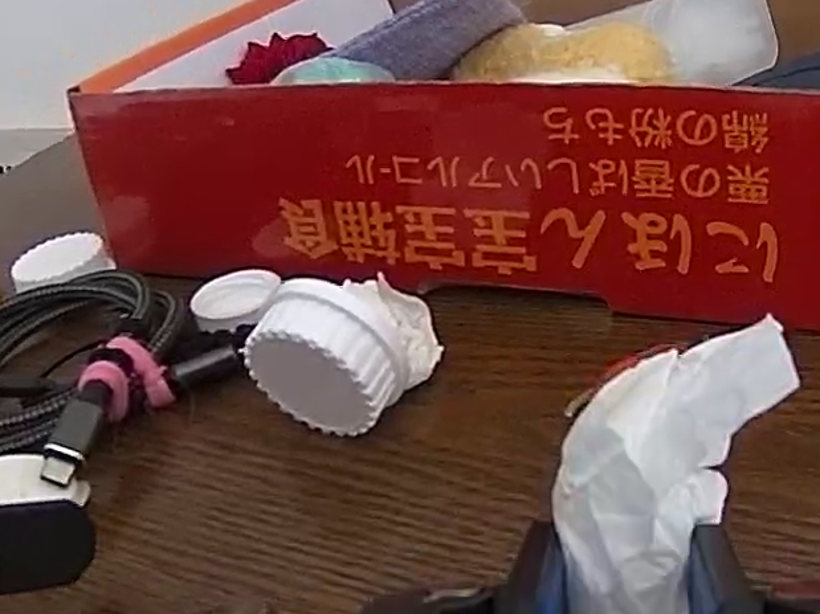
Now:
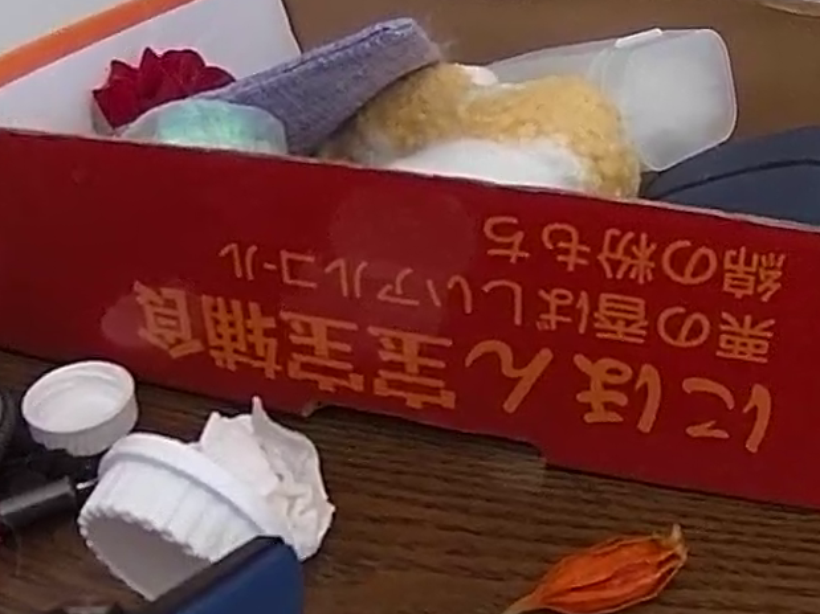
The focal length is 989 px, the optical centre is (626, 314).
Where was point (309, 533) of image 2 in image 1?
[422, 363]
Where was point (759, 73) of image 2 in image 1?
[794, 12]
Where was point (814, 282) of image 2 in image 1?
[793, 133]
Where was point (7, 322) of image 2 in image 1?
[171, 253]
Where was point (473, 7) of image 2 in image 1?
out of view
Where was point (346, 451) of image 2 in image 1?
[455, 316]
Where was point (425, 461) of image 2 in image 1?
[516, 317]
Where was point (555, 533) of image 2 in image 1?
[617, 357]
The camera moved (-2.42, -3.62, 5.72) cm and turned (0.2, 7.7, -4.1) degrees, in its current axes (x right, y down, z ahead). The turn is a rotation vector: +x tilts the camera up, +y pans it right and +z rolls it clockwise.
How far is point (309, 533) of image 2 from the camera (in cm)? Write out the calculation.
In image 1: (422, 363)
Lens distortion: too large to triangulate
Depth by eye ≈ 18.9 cm
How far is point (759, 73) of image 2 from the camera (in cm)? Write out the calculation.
In image 1: (794, 12)
Lens distortion: too large to triangulate
Depth by eye ≈ 39.6 cm
